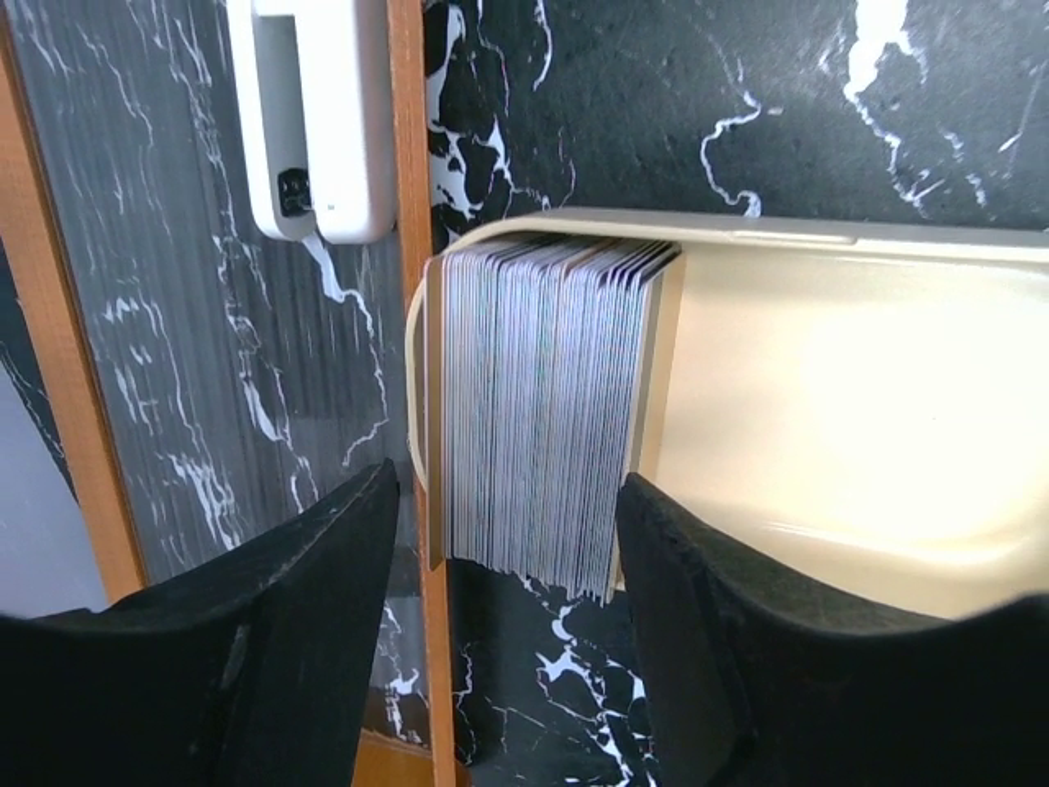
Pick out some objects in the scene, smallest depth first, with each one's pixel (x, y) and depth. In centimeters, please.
1. stack of white cards: [543, 338], 14.8 cm
2. white plastic device: [312, 77], 17.5 cm
3. cream plastic tray: [864, 409], 18.0 cm

